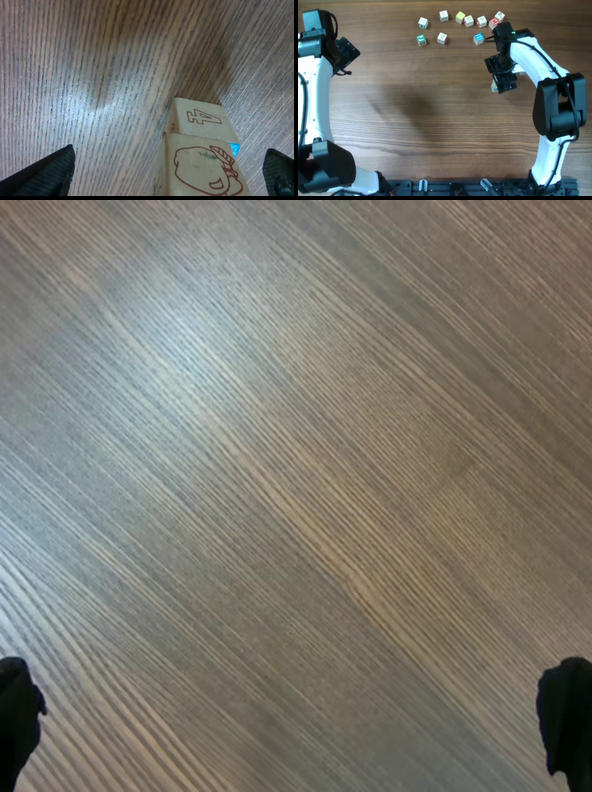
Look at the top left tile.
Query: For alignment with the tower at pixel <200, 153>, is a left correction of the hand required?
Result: No.
